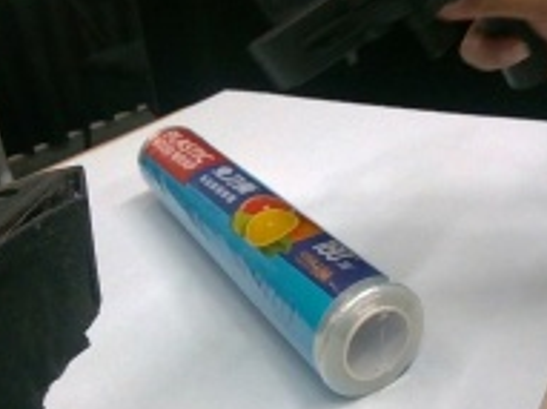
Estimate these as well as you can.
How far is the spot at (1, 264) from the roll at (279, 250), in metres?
0.264
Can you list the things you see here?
I see a roll of plastic wrap, a white surface, some dark objects and part of a hand.
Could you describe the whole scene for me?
A roll of plastic wrap with a blue and red label showing fruit rests on a white surface. A black object stands at the left edge, and another dark object is blurred at the top near someone's fingers. The background is mostly dark.
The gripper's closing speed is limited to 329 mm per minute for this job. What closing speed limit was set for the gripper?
The limit is 329 mm per minute.
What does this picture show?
A roll of clear plastic wrap with a colourful fruit label lies on a white surface, with dark objects around it.
